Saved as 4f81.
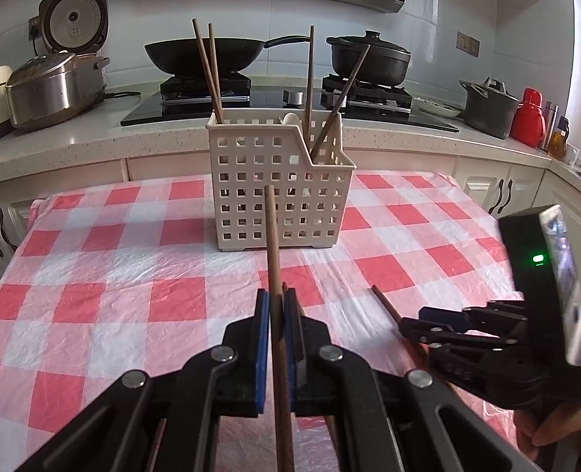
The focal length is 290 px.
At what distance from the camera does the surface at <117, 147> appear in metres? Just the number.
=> 0.394
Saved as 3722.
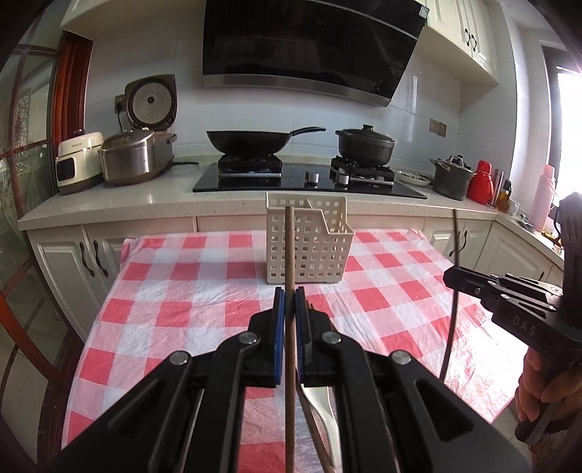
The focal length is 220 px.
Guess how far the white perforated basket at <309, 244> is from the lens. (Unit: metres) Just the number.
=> 0.366
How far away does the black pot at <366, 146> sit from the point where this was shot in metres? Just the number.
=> 0.739
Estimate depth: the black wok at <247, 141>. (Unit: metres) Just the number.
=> 0.639
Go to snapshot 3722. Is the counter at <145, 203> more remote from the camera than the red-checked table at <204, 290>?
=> Yes.
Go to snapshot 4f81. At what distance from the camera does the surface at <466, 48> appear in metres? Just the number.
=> 0.993
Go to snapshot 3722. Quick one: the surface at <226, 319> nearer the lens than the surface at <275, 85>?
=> Yes.
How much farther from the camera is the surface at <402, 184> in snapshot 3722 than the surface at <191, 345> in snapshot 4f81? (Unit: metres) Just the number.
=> 0.652
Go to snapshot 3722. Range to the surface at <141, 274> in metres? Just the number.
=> 0.381
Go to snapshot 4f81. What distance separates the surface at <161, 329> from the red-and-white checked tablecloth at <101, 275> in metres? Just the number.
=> 0.112
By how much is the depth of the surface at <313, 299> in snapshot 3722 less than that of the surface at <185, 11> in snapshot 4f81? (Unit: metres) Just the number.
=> 0.324
